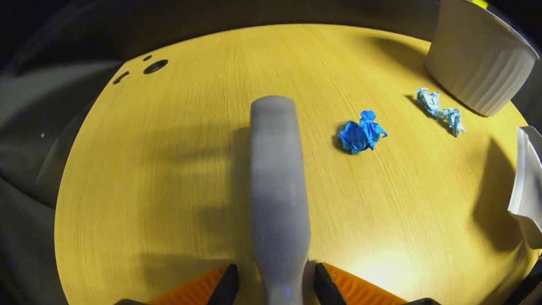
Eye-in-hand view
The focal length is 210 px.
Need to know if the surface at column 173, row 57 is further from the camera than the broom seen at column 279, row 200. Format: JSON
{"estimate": true}

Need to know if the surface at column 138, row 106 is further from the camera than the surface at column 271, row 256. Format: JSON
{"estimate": true}

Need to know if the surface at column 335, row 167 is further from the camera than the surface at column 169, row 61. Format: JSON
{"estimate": false}

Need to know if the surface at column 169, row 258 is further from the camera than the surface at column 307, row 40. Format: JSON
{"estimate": false}

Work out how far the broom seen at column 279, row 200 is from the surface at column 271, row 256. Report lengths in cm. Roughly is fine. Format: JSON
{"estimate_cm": 4}

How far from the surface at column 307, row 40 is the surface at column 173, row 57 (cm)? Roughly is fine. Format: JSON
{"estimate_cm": 27}

